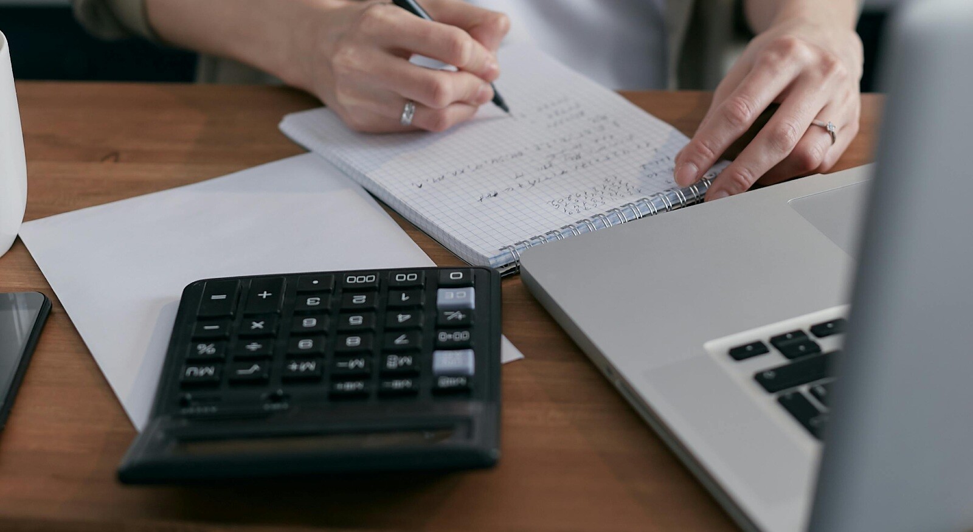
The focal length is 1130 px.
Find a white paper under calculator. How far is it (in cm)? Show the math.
Pixel: (204, 243)
Edge pixels: (59, 293), (379, 208)
Apparent span = √((379 - 59)² + (293 - 208)²) = 331 px
True span ≈ 19.1 cm
Depth = focal length · true span / apparent span = 1130 · 19.1 / 331 = 65.2 cm
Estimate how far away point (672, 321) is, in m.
0.54
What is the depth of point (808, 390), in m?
0.48
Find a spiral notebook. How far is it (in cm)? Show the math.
Pixel: (518, 162)
Edge pixels: (288, 135), (720, 166)
Apparent span = √((720 - 288)² + (166 - 135)²) = 433 px
True span ≈ 28.2 cm
Depth = focal length · true span / apparent span = 1130 · 28.2 / 433 = 73.6 cm
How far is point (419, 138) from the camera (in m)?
0.79
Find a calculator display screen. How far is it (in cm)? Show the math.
Pixel: (314, 442)
Edge pixels: (175, 449), (453, 432)
Apparent span = √((453 - 175)² + (449 - 432)²) = 279 px
True span ≈ 11.7 cm
Depth = focal length · true span / apparent span = 1130 · 11.7 / 279 = 47.4 cm
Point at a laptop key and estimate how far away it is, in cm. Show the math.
Pixel: (796, 373)
Edge pixels: (759, 383), (836, 352)
Apparent span = √((836 - 759)² + (383 - 352)²) = 83 px
True span ≈ 3.6 cm
Depth = focal length · true span / apparent span = 1130 · 3.6 / 83 = 49.0 cm
